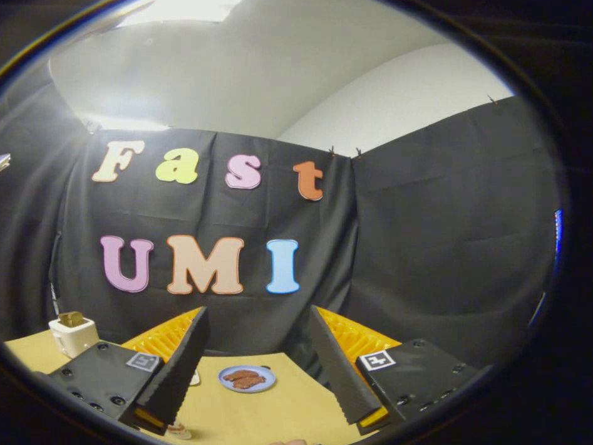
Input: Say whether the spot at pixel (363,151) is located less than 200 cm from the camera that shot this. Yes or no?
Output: yes
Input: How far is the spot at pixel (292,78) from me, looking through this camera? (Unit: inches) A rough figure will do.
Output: 55
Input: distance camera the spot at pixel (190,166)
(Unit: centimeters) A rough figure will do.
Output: 91
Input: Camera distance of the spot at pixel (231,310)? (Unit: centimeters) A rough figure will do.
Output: 81
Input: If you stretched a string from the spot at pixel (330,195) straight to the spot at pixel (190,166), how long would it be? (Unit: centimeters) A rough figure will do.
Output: 79
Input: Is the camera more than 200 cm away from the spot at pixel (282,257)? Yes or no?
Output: no
